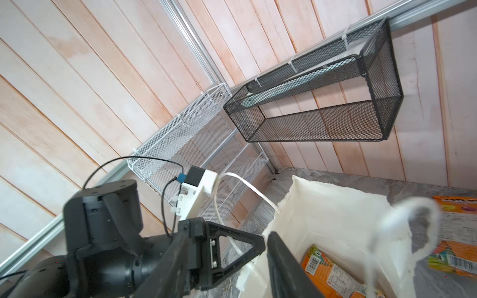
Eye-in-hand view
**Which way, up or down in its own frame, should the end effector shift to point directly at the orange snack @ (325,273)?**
down

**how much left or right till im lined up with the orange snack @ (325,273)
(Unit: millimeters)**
185 millimeters right

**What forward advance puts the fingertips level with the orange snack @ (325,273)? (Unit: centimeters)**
approximately 12.6 centimeters

